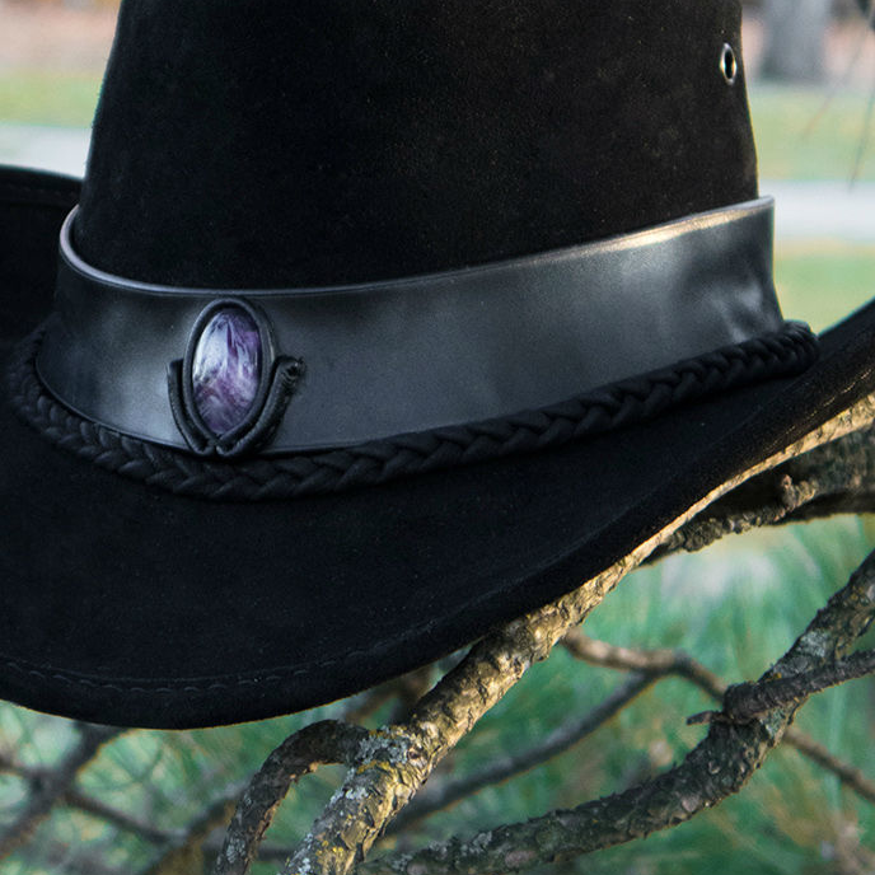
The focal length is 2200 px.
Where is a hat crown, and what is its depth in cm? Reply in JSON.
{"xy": [408, 121], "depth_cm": 58.1}
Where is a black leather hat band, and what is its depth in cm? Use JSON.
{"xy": [408, 345], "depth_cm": 57.6}
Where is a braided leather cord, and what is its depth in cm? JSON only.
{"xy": [408, 445], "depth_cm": 56.8}
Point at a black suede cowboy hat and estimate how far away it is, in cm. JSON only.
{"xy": [302, 342], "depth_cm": 58.0}
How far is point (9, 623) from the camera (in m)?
0.564
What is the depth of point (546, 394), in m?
0.576
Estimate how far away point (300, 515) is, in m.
0.573
